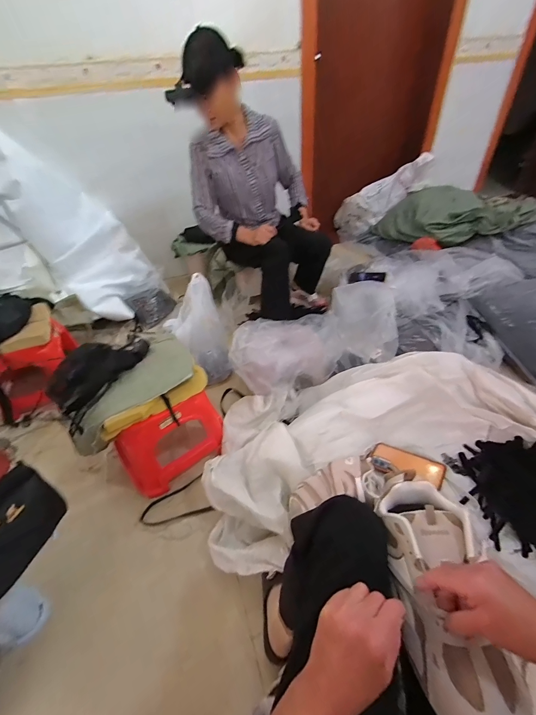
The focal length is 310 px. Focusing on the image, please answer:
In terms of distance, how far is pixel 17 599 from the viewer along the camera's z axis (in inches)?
26.07

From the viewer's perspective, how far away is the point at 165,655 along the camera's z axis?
64.2cm

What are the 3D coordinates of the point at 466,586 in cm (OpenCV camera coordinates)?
(20.1, 23.2, 31.0)

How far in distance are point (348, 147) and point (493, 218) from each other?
3.795 ft

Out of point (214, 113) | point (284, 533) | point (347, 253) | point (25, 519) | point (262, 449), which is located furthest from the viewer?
point (347, 253)

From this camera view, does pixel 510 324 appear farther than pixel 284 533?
Yes

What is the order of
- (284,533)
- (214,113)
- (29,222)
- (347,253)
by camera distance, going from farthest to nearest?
1. (347,253)
2. (29,222)
3. (214,113)
4. (284,533)

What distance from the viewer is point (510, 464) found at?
26.60 inches

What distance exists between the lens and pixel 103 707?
1.934 feet

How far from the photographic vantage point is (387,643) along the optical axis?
29.6cm

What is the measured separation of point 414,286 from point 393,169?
1.29m

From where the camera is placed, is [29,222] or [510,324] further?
[29,222]

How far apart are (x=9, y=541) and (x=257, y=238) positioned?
1097 mm

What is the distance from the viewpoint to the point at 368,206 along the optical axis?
2085mm

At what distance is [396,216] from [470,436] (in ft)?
5.72

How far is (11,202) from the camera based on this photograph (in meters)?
1.29

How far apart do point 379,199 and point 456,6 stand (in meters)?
0.92

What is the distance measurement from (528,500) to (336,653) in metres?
0.60

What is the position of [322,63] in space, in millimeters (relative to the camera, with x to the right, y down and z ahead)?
(351, -1903, 1982)

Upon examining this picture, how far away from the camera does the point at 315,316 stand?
45.87 inches

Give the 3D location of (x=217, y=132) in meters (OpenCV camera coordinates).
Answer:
(-0.184, -0.813, 1.104)

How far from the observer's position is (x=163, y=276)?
1.79 m

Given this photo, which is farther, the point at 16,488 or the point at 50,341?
the point at 50,341
